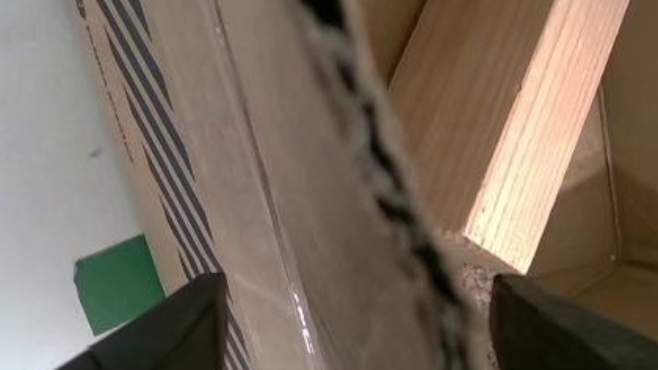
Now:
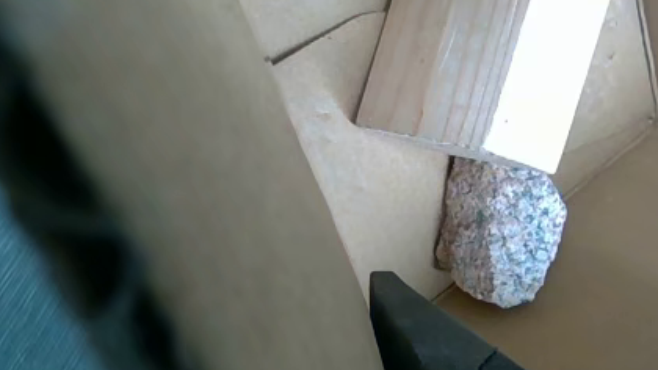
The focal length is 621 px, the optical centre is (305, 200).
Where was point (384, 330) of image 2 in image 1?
on the gripper
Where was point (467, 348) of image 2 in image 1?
on the gripper
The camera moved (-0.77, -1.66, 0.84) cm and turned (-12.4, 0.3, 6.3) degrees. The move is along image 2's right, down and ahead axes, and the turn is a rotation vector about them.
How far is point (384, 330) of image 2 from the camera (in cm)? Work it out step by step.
Same point in image 1: it moves with the camera, so can't triangulate
Depth: about 8.3 cm
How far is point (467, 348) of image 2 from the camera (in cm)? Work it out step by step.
Same point in image 1: it moves with the camera, so can't triangulate
Depth: about 7.5 cm
